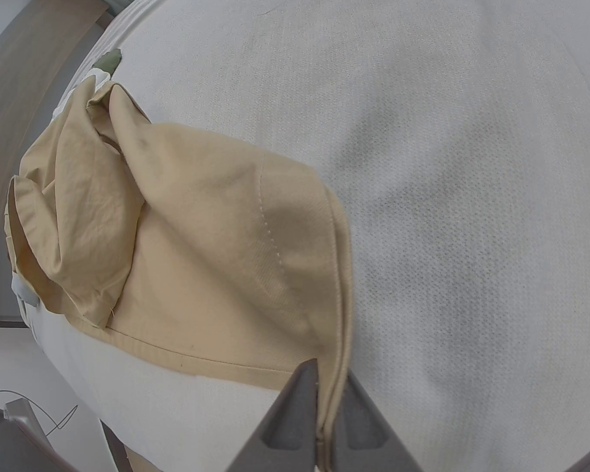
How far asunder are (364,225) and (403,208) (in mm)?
20

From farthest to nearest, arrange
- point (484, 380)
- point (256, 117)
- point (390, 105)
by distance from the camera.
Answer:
point (256, 117)
point (390, 105)
point (484, 380)

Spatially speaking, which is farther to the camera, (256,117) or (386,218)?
(256,117)

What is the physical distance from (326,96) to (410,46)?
0.067m

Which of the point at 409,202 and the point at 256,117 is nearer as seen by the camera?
the point at 409,202

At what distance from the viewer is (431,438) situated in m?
0.072

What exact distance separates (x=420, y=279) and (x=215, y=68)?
0.233m

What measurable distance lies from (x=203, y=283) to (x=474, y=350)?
15.0 cm

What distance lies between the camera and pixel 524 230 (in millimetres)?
71

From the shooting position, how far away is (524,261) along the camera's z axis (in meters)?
0.070

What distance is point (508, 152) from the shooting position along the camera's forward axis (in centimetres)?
7.7

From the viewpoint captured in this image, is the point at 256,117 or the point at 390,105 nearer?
the point at 390,105

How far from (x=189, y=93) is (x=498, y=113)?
0.785ft

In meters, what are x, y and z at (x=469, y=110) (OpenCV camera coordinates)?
(0.089, -0.067, 0.087)

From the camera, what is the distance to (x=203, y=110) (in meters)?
0.165

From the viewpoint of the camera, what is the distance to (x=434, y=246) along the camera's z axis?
8.8 centimetres

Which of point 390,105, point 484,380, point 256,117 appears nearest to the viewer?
point 484,380

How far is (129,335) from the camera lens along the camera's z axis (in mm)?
158

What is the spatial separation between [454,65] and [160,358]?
0.277 m

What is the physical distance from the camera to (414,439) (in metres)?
0.075

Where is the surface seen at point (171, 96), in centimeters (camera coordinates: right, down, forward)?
(-12.8, -14.0, 19.4)

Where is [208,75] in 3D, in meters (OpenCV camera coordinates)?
(-0.082, -0.145, 0.175)

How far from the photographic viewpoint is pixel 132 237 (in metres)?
0.161
